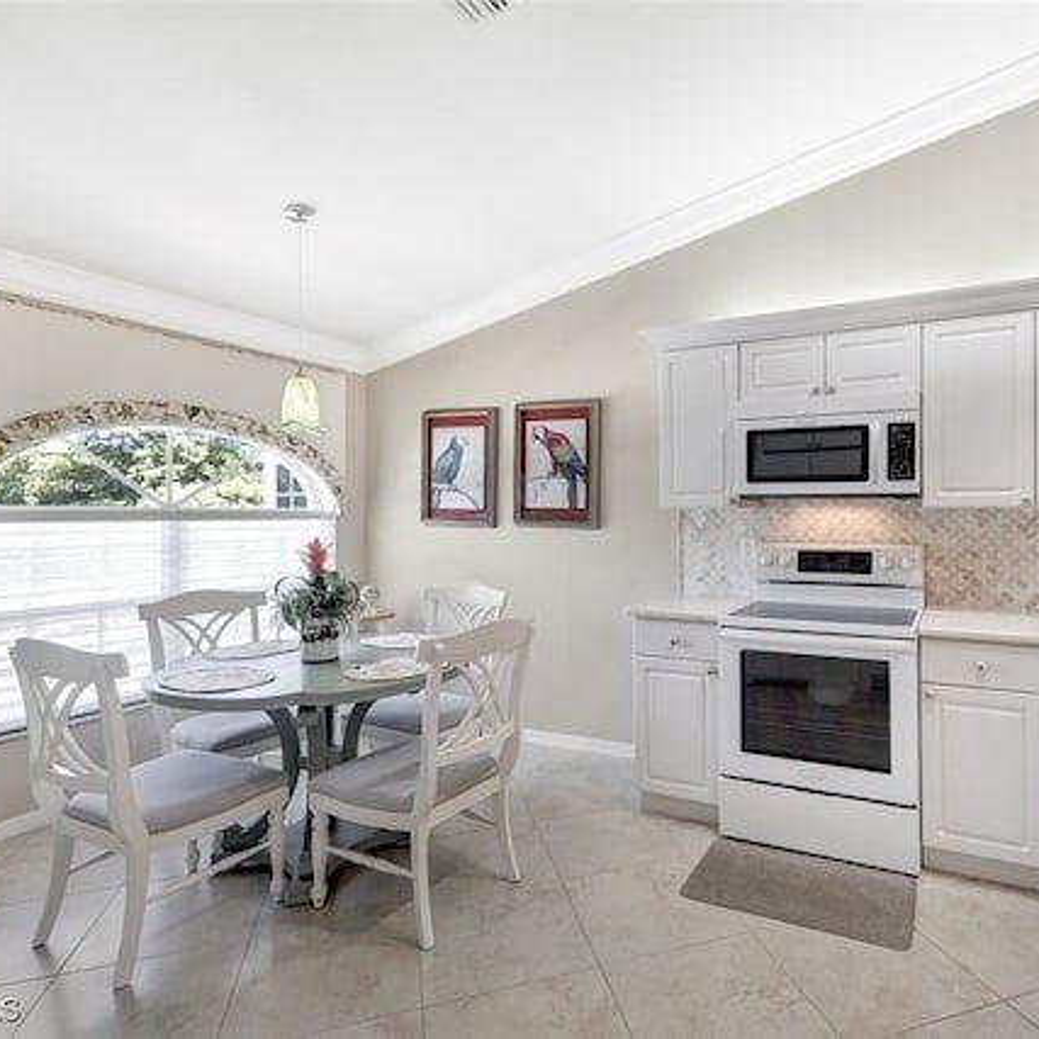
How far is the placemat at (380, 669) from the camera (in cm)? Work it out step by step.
Opposite edges: (345, 673), (425, 665)
Actual size ≈ 29.2 cm
Size in pixels = √((425 - 345)² + (673 - 665)²) = 80 px
Focal length ≈ 770 px
Distance = focal length · actual size / size in pixels = 770 · 29.2 / 80 = 281.1 cm
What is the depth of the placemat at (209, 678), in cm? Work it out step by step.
Opposite edges: (158, 683), (274, 676)
Actual size ≈ 40.3 cm
Size in pixels = √((274 - 158)² + (683 - 676)²) = 116 px
Distance = focal length · actual size / size in pixels = 770 · 40.3 / 116 = 267.5 cm
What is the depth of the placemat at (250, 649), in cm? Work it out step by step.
Opposite edges: (204, 658), (299, 642)
Actual size ≈ 38.8 cm
Size in pixels = √((299 - 204)² + (658 - 642)²) = 96 px
Distance = focal length · actual size / size in pixels = 770 · 38.8 / 96 = 311.2 cm
